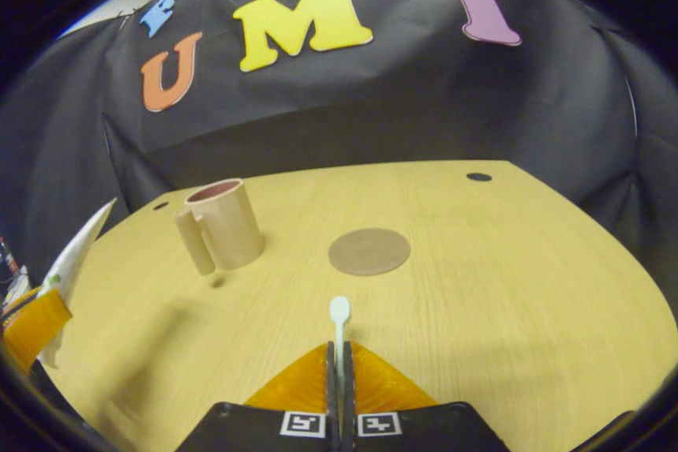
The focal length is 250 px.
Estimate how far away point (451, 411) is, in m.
0.064
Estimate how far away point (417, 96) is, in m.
0.489
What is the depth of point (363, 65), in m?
0.463
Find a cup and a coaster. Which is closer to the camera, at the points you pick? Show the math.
Cup: pixel (221, 223), depth ≈ 26.1 cm
Coaster: pixel (370, 250), depth ≈ 28.9 cm
Compare the depths: 26.1 < 28.9
Closer: cup
